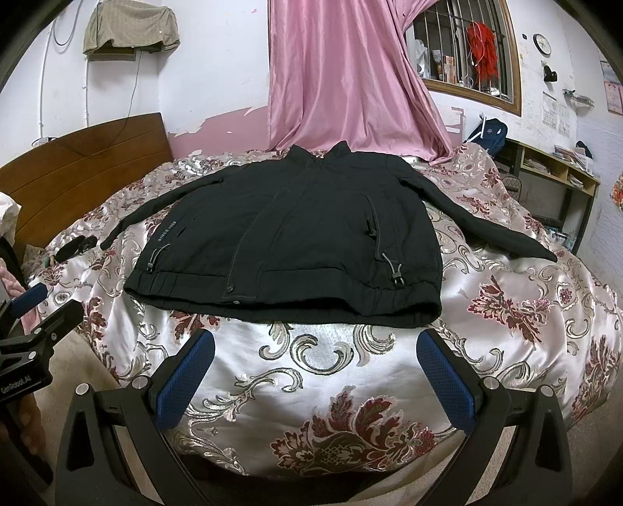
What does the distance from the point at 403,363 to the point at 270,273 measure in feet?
0.512

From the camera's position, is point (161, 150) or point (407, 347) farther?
point (161, 150)

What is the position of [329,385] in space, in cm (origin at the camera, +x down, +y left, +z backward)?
(12.1, -1.6, -21.1)

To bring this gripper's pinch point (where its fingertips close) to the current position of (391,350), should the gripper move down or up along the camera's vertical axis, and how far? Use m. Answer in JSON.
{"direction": "down", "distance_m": 0.053}

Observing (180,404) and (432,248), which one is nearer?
(180,404)

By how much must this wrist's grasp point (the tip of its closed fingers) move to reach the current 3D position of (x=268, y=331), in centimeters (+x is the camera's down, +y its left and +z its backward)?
(4.3, 5.1, -13.0)

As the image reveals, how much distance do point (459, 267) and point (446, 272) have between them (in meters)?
0.031

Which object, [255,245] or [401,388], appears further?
[255,245]

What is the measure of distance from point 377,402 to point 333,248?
15.4cm

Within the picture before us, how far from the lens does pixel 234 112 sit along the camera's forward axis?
1.120m

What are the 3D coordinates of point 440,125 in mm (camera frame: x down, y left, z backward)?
(-675, -642, -931)

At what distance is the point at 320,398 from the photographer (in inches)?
8.01

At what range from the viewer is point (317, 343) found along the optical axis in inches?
9.66

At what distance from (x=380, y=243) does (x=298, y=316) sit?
115 millimetres

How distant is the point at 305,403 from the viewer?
0.664 feet

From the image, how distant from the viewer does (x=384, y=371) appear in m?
0.208

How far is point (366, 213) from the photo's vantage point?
0.279 metres

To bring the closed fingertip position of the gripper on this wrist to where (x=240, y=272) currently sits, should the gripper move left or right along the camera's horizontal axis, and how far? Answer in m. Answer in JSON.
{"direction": "left", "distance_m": 0.071}

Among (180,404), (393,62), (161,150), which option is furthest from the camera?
(161,150)

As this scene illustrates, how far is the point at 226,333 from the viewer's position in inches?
10.13

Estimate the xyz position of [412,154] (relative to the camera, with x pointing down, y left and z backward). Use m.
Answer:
(-0.549, -0.519, -1.074)

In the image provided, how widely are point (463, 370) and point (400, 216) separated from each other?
245 mm

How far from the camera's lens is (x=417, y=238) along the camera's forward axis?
0.242 metres

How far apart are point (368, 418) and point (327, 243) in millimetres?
175

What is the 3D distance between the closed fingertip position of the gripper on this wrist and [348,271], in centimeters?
8.7

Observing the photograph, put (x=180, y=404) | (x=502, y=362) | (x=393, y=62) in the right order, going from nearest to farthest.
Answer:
(x=180, y=404)
(x=502, y=362)
(x=393, y=62)

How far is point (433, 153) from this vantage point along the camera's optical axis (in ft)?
3.423
